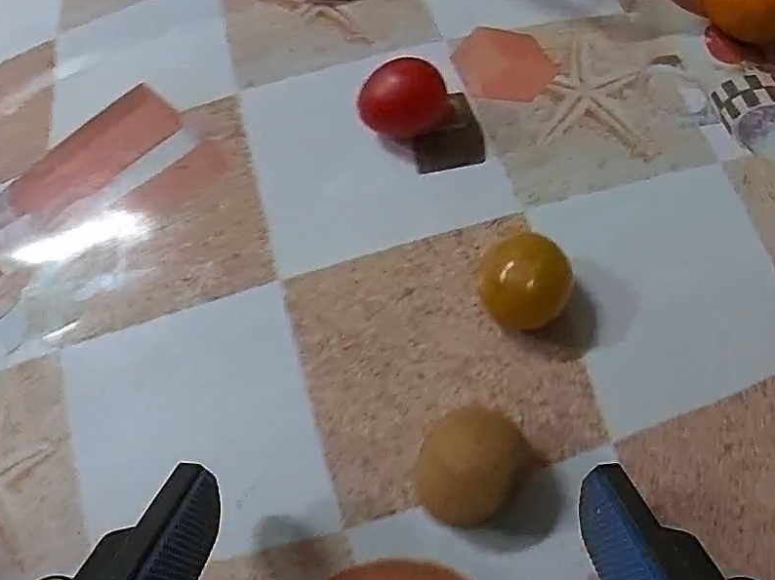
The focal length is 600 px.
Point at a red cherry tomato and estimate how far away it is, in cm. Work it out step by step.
Location: (400, 102)
Opposite edges: (360, 117), (442, 80)
Apparent size = sqrt((442 - 360)^2 + (117 - 80)^2) = 90 px
Actual size: about 2.4 cm
Distance from the camera = focal length * actual size / apparent size = 600 * 2.4 / 90 = 16.0 cm
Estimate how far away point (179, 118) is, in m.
0.168
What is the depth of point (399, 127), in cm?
15.2
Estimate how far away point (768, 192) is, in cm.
15.5
